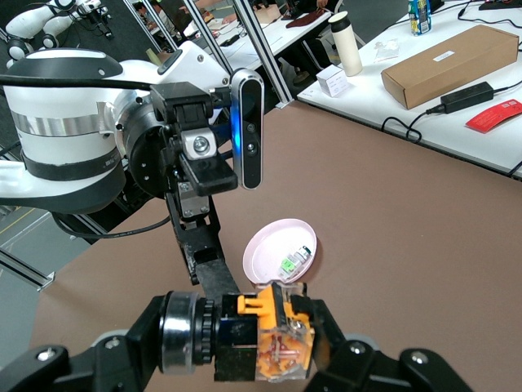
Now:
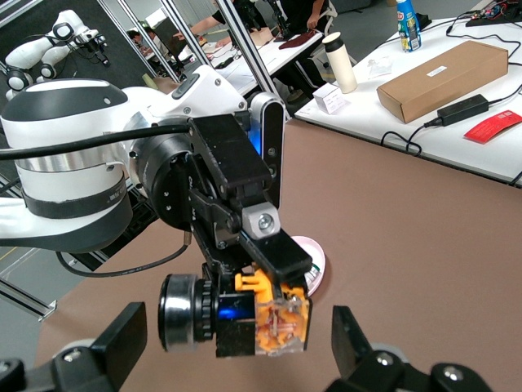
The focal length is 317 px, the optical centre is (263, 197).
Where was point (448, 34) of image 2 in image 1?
[459, 17]
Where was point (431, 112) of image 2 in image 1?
[434, 98]
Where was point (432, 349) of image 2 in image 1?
[414, 333]
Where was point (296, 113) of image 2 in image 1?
[298, 95]
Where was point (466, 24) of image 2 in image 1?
[480, 8]
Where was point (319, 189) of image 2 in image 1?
[316, 173]
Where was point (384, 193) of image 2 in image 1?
[380, 180]
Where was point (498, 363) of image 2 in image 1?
[477, 349]
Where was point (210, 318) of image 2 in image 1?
moved
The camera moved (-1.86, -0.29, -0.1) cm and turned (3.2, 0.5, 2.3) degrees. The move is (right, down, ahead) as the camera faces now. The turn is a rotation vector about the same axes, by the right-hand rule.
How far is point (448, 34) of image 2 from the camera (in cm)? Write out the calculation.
In image 1: (459, 17)
Lens distortion: small
With the camera's turn undone = (459, 17) rotated by (-3.2, -0.5, -2.3) degrees = (443, 33)
Shift in x = 443 - 448 = -5 px, too small to triangulate
Depth ≈ 114.6 cm
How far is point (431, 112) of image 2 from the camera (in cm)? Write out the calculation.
In image 1: (434, 98)
Lens distortion: small
With the camera's turn undone = (434, 98) rotated by (-3.2, -0.5, -2.3) degrees = (424, 111)
Shift in x = 424 - 431 = -7 px, too small to triangulate
Depth ≈ 88.3 cm
